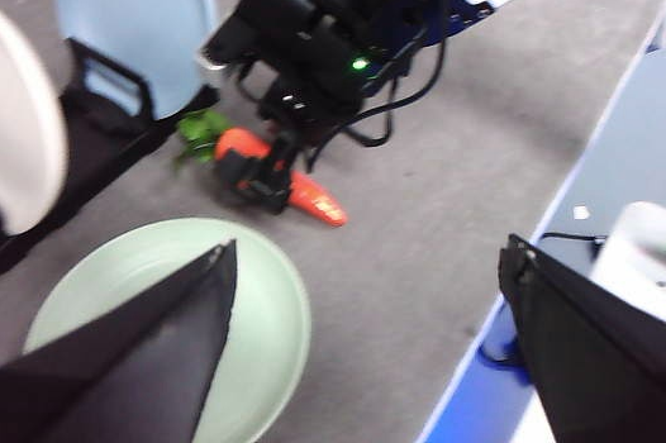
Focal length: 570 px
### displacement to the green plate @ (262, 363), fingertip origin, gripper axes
Estimate: 8.2 centimeters to the left, 23.8 centimeters down and 23.3 centimeters forward.

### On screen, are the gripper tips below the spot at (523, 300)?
No.

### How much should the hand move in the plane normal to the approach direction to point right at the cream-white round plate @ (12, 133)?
In the tool frame, pointing the fingers straight at the cream-white round plate @ (12, 133) calls for a shift of 29.4 centimeters to the left and 8.8 centimeters down.

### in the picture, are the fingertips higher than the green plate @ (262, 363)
Yes.

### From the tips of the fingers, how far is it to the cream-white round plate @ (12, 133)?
45.0 centimeters from the fingertips.

